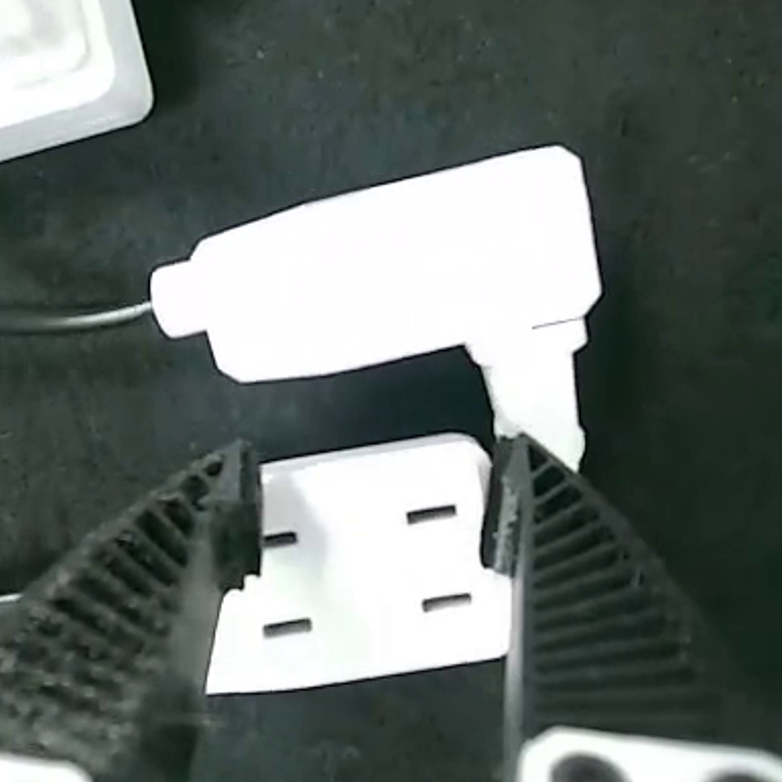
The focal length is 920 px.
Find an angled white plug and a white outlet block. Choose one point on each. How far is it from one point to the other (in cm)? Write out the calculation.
Angled white plug: pixel (399, 289), depth ≈ 11.2 cm
White outlet block: pixel (358, 583), depth ≈ 13.1 cm
Offset across the image ≈ 4.1 cm
Depth offset = 13.1 - 11.2 = 1.9 cm
Straight-line distance = √(offset across the image² + depth offset²) = √(4.1² + 1.9²) = 4.5 cm
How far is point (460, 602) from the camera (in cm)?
13.2
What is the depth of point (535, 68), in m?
0.132
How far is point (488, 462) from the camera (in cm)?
13.0
